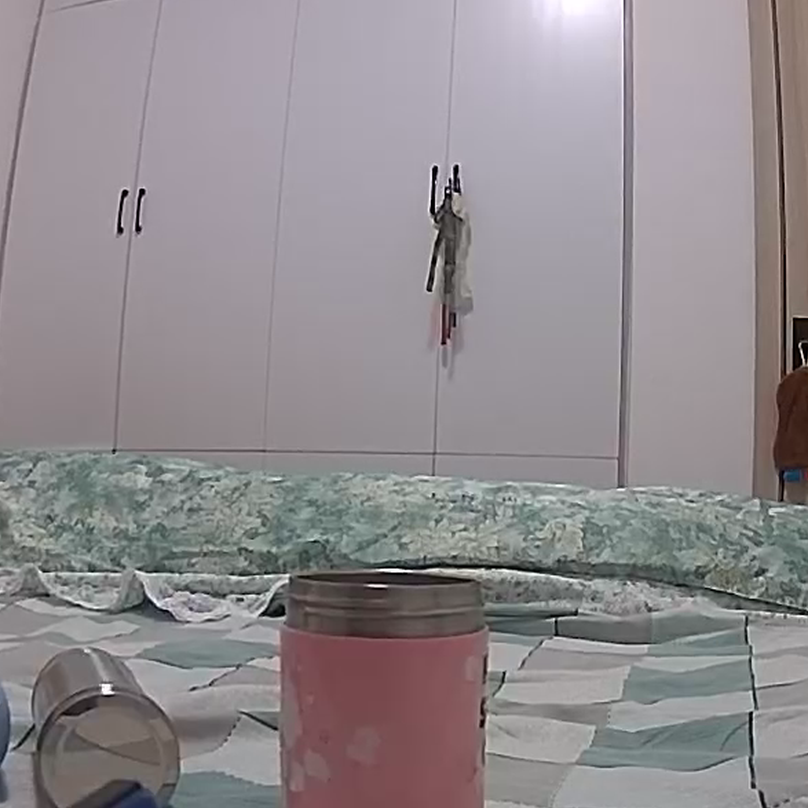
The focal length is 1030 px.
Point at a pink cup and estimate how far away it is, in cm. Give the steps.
Pixel: (384, 651)
Edge pixels: (282, 721), (483, 721)
Size in pixels = 483 - 282 = 201 px
Actual size ~ 7.7 cm
Depth = focal length * actual size / size in pixels = 1030 * 7.7 / 201 = 39.5 cm
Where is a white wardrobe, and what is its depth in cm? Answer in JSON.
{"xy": [285, 24], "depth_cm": 241.5}
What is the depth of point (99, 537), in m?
1.316
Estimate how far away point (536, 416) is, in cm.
234.8
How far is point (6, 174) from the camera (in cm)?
253.3
